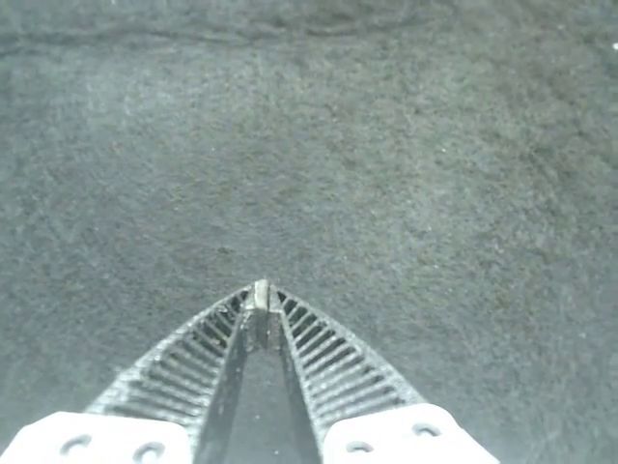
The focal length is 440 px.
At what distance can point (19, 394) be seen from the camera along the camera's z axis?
0.459 ft

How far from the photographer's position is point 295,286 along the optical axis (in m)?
0.147

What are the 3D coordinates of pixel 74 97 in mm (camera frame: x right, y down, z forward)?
(-80, -46, 158)

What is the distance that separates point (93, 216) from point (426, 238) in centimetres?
11.4

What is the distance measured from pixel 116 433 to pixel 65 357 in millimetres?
83

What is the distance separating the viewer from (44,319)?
14.4cm

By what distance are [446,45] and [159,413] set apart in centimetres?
15.1

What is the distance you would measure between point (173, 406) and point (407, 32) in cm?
14.6

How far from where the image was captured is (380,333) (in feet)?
0.472

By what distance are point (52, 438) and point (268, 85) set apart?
12.7cm

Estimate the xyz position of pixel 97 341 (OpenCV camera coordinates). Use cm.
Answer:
(-6.6, 3.7, 14.3)

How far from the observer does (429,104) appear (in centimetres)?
15.9

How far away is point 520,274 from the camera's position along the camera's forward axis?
0.149m

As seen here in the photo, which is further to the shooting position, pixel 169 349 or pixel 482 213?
pixel 482 213

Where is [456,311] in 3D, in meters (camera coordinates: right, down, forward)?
(0.052, 0.028, 0.147)

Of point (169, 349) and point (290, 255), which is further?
point (290, 255)

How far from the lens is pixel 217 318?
10.9 cm

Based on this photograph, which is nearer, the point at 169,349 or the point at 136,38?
the point at 169,349

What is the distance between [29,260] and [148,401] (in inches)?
3.66

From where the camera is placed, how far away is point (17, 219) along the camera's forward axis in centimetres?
15.0

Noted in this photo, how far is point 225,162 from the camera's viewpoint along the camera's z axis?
0.155m
